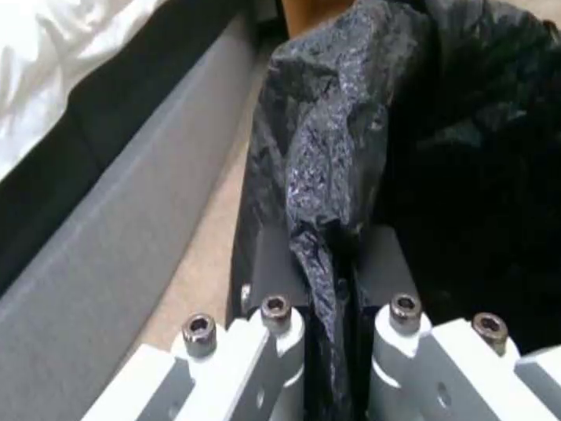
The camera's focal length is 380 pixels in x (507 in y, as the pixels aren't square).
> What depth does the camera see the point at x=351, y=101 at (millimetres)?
126 mm
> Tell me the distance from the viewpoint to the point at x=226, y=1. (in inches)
37.5 in
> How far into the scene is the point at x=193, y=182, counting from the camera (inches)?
30.3 in
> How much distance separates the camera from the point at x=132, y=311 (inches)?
24.1 in
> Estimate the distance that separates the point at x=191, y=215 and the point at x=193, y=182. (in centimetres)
5.1 cm
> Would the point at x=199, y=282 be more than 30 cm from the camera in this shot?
Yes
